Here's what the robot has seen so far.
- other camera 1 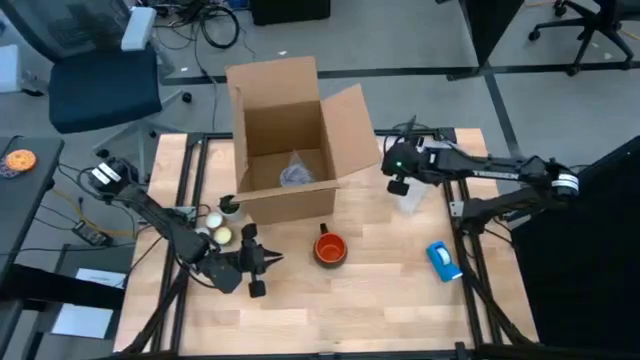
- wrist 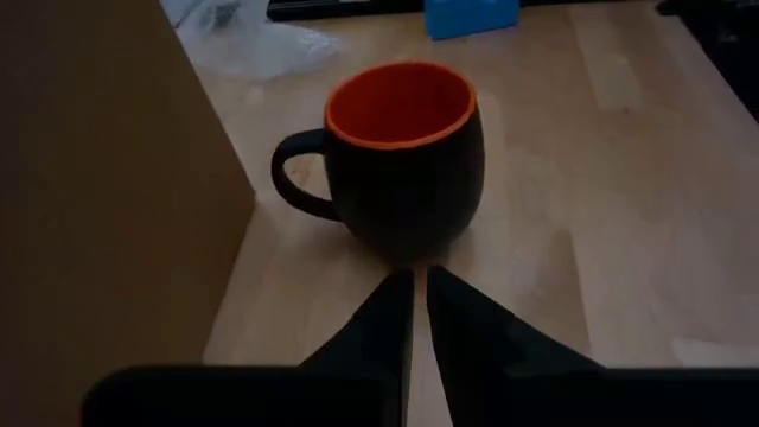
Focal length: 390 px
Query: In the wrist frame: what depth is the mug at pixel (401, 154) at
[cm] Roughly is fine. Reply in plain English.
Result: Somewhere near 19 cm.
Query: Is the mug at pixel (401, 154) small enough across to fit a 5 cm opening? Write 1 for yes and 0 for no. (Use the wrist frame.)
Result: 0
